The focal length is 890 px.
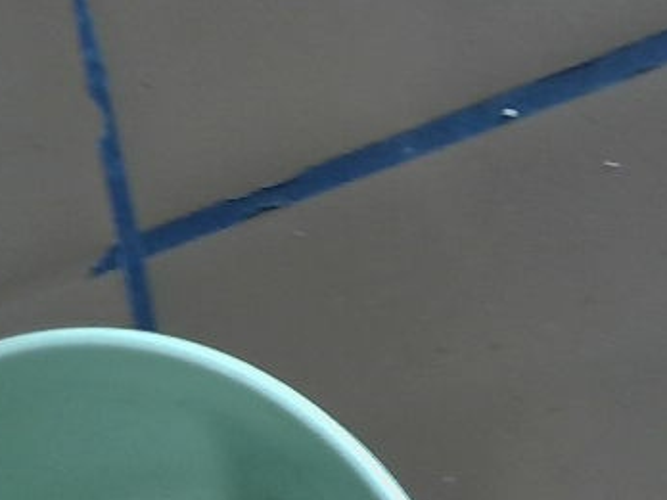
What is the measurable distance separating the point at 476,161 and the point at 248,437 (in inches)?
5.03

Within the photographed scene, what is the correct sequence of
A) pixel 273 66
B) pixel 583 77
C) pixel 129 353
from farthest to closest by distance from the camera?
pixel 273 66 > pixel 583 77 > pixel 129 353

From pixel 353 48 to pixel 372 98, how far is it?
19mm

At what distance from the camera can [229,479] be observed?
7.55 inches

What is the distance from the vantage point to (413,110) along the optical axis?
287 mm

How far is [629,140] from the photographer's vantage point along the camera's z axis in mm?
255

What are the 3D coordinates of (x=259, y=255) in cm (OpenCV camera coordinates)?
(-2.5, 0.2, 30.8)

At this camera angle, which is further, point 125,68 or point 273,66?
point 125,68

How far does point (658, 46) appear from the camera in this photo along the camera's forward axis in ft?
0.833

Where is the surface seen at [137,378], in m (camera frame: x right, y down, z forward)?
(-0.039, 0.025, 0.180)

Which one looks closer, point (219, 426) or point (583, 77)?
point (219, 426)

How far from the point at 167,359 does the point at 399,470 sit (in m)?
0.123

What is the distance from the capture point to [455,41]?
28.3 centimetres

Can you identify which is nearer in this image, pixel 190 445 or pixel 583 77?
pixel 190 445

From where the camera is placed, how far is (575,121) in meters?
0.263

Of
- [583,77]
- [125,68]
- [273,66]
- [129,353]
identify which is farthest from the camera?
[125,68]

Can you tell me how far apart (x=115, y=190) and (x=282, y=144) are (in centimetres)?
7.2

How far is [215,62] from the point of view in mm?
323

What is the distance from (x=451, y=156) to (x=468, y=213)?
0.77 inches

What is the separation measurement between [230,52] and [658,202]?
0.522ft

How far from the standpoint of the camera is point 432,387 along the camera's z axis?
27.5 centimetres

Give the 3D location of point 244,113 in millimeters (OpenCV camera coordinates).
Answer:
(-31, -48, 316)

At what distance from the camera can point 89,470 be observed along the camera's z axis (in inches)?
7.57
